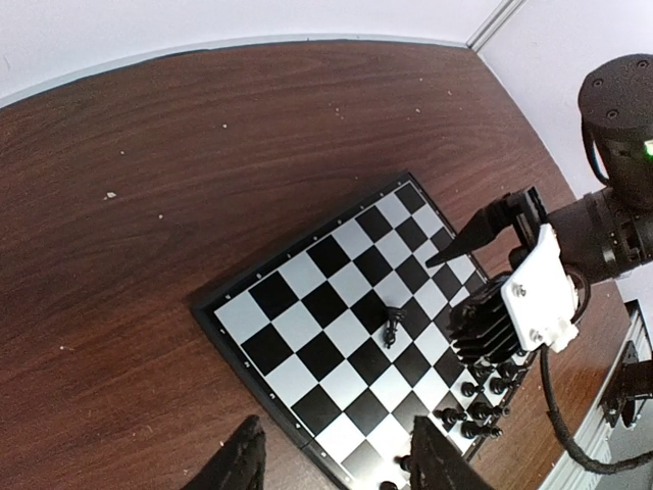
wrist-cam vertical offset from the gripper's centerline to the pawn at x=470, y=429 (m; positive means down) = 0.19
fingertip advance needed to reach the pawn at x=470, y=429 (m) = 0.13
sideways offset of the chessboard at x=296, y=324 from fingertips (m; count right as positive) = -0.04
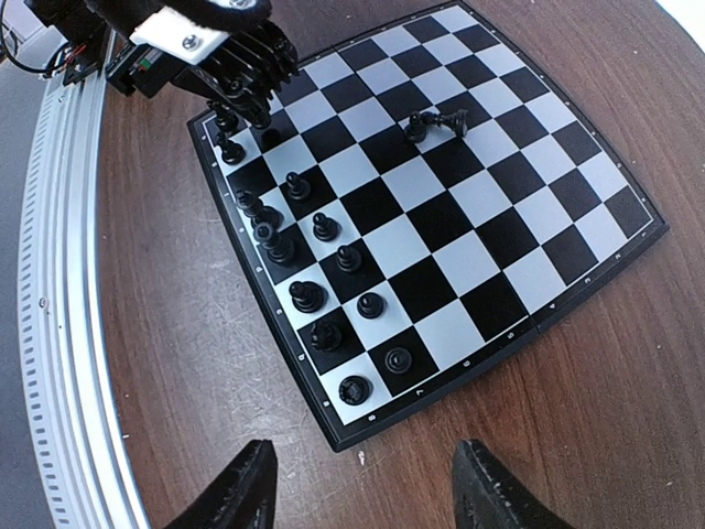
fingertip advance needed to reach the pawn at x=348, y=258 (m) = 0.14
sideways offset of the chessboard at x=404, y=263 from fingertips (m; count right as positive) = 0.03
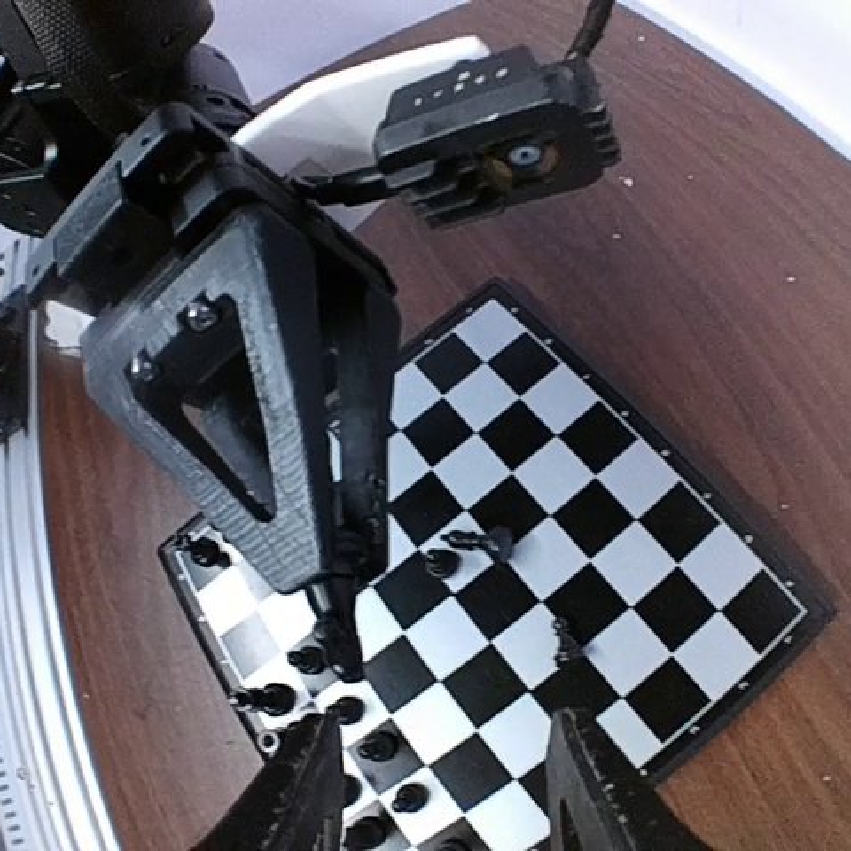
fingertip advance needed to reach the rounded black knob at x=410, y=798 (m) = 0.10
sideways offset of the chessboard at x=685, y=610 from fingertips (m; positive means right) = 0.12
